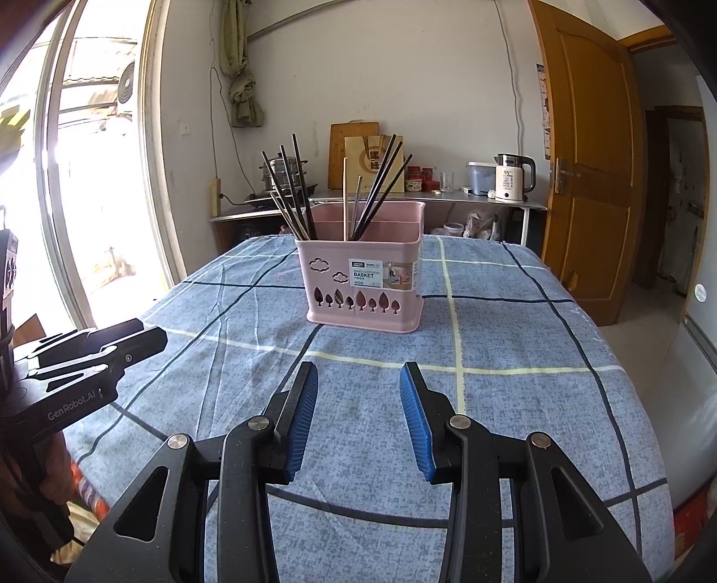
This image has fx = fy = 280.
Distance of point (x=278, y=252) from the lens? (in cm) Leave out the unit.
61.9
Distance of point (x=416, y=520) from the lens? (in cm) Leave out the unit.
13.3
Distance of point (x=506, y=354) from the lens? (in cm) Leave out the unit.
26.5
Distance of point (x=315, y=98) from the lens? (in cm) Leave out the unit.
142.8
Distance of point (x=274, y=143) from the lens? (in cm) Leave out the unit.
161.5
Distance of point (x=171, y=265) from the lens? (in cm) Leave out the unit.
130.0
